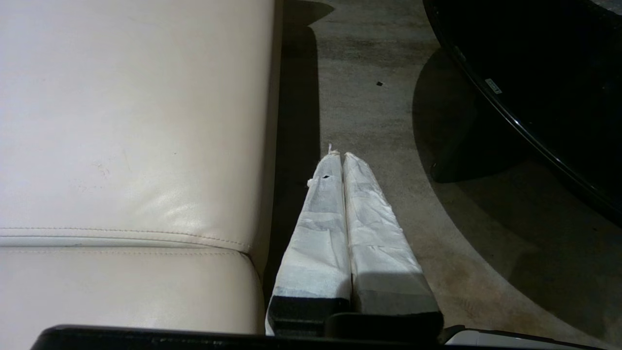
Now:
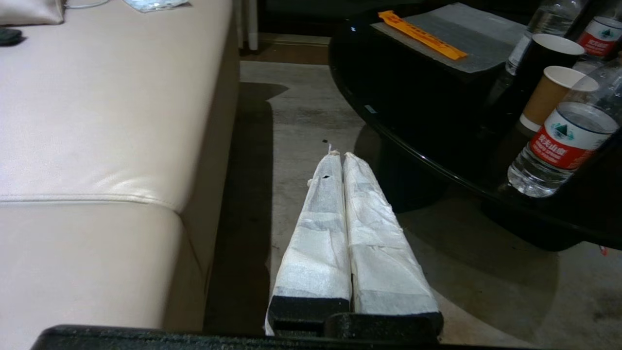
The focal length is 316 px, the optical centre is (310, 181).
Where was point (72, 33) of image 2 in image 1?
out of view
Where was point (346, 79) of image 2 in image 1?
[453, 30]
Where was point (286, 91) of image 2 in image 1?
[332, 12]
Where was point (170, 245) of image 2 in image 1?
[245, 316]
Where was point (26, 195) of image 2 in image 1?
[44, 232]
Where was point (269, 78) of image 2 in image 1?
out of view
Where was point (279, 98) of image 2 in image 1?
[323, 23]
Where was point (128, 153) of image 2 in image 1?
[170, 162]
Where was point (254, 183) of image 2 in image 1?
[298, 137]
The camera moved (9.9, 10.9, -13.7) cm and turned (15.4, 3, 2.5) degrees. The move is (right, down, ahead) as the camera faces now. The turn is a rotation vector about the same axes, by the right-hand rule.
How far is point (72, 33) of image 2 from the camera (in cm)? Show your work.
Match in image 1: out of view, so can't triangulate
Depth ~ 63.1 cm
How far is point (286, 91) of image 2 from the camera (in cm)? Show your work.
Match in image 1: (332, 12)
Lens distortion: small
Without the rotation = (332, 12) rotated by (-15.4, -3, -2.5) degrees = (309, 109)
Shift in x = 309 - 286 = 23 px
Pixels from centre = 309 - 310 = -1 px
Depth = (focal length * move right - pixels from centre * move ahead) / shift = (316 * 9.9 - (-1) * (-13.7)) / 23 = (3128.4 - 13.7) / 23 = 3114.7 / 23 = 135.4 cm
